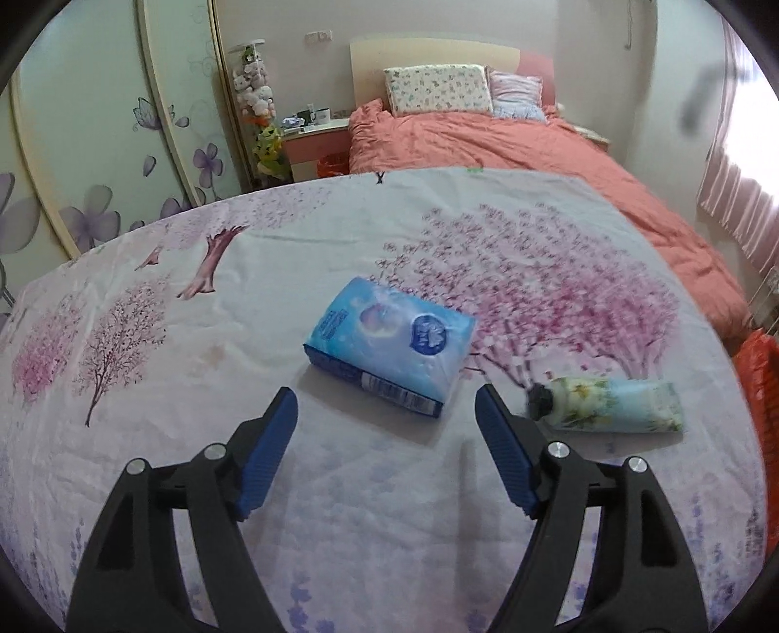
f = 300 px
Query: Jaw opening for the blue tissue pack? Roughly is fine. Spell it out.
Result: seven centimetres
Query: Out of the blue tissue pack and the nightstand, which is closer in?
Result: the blue tissue pack
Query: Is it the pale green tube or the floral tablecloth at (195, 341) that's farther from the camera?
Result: the floral tablecloth
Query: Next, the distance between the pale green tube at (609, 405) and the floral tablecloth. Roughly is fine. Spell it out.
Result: twenty-four centimetres
